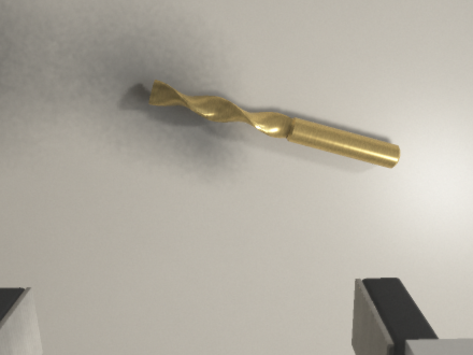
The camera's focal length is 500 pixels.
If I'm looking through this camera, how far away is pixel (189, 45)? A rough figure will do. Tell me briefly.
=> Looks like 17 centimetres.
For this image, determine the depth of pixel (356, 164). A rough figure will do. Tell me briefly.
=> Somewhere near 19 centimetres.
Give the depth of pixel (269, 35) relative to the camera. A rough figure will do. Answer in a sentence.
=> That's 17 centimetres.
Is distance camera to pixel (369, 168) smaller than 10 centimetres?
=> no
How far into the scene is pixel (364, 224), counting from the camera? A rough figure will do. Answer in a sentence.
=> That's 19 centimetres.
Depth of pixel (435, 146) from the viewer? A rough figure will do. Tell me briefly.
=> Roughly 18 centimetres.
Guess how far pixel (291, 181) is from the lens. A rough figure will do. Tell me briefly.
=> Estimated at 19 centimetres.
